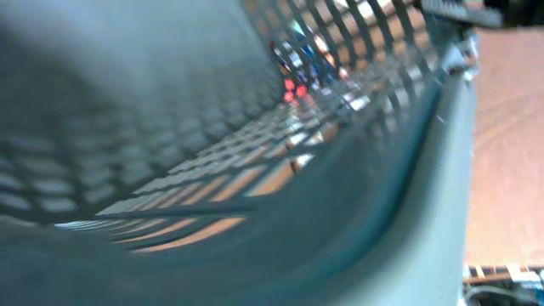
Verify: the spot at (x=226, y=57) has smaller depth from the camera than the spot at (x=85, y=110).
Nope.
Depth to the spot at (x=106, y=99), please. (Unit: centimeters)
Approx. 26.9 centimeters.
What's the camera depth reading for the spot at (x=86, y=24) (centimeters)?
Approx. 27.0 centimeters.
